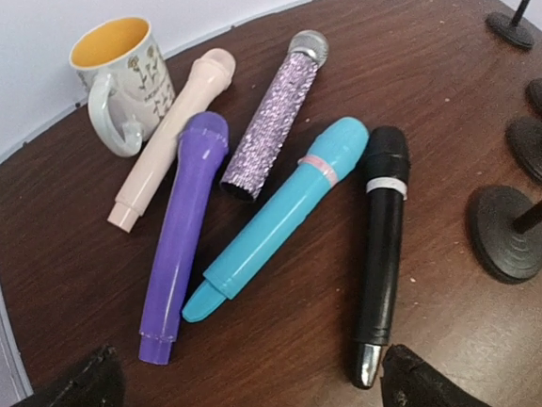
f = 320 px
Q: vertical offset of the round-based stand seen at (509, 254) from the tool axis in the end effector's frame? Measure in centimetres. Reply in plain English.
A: For the arm to point straight at the round-based stand seen at (509, 254), its up/down shift in the end effector's frame is 5.7 centimetres down.
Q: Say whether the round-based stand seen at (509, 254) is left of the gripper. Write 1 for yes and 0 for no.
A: 0
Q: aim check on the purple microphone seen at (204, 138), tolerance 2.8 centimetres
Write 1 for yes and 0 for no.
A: 0
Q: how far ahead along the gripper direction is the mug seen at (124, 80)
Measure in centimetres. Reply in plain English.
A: In the gripper's forward direction, the gap from the tips to the mug seen at (124, 80) measures 21.7 centimetres.
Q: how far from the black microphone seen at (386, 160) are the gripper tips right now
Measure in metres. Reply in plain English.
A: Straight-line range from the fingertips to the black microphone seen at (386, 160): 0.231 metres.
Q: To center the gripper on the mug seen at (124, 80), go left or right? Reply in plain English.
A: Relative to the gripper, the mug seen at (124, 80) is on the left.
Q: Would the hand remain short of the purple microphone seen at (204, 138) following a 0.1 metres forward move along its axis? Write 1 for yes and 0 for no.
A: 1
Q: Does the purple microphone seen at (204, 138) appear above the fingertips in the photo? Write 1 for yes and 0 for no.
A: 1.
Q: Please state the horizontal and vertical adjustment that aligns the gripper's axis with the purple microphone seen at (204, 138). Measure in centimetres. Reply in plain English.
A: To center the purple microphone seen at (204, 138) on the tool axis, the gripper moves 4.4 centimetres left and 2.4 centimetres up.
